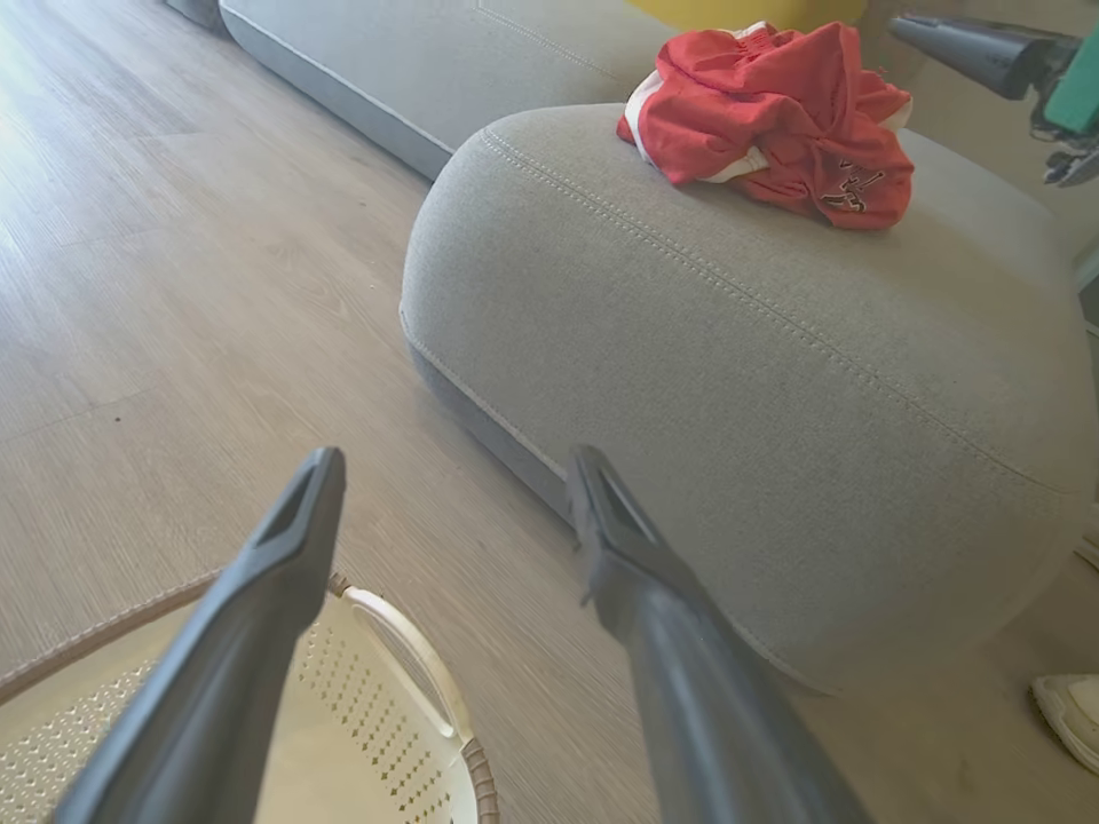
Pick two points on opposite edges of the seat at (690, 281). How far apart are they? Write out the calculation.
Real size ≈ 51.3 cm
Endpoints: (476, 131), (1070, 550)
Size in the image = √((1070 − 476)² + (550 − 131)²) = 727 px
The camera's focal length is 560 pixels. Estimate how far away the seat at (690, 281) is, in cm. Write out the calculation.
Distance from the camera = focal length × real size / size in the image = 560 × 51.3 / 727 = 39.5 cm
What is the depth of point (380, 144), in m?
1.169
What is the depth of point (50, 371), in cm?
59.7
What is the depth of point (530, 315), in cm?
48.0
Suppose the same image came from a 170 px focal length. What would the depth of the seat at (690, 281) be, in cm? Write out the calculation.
Distance from the camera = focal length × real size / size in the image = 170 × 51.3 / 727 = 12.0 cm
